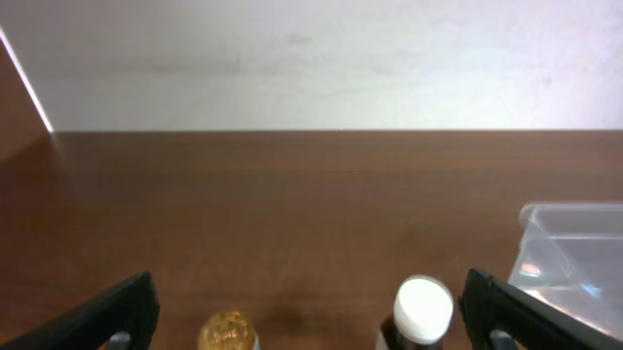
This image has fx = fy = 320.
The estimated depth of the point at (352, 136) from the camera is 0.60 m.
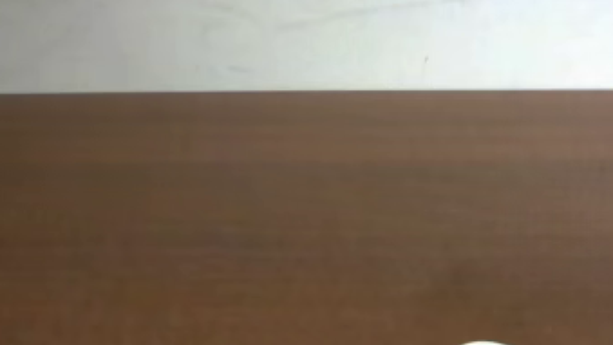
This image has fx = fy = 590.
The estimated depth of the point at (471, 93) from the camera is 0.62 m.
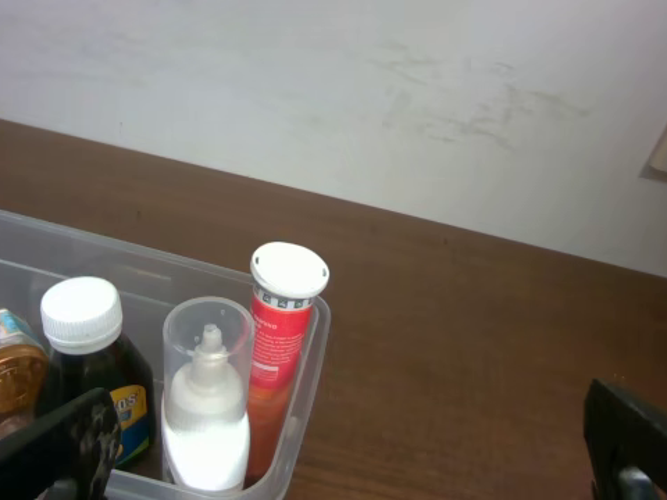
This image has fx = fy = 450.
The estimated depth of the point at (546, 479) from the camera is 0.30 m.
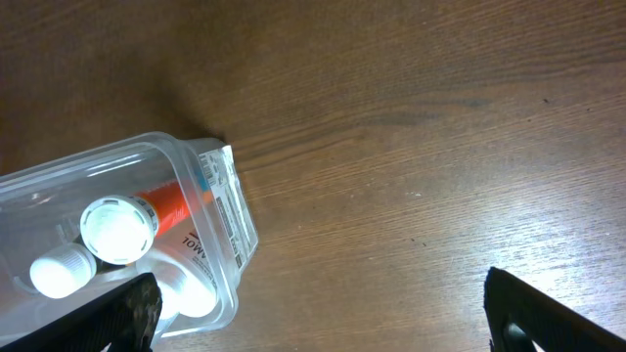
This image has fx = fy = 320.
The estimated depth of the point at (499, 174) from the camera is 0.26 m.
